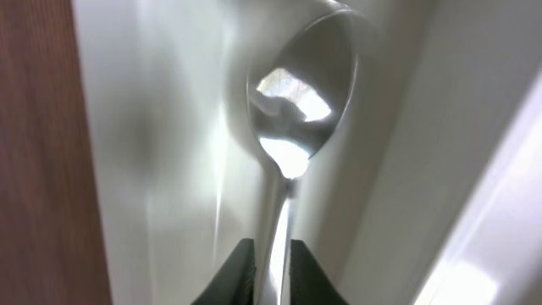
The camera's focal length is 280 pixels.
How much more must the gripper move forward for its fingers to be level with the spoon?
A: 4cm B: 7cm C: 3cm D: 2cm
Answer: A
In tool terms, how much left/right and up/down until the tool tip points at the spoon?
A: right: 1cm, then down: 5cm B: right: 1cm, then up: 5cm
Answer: B
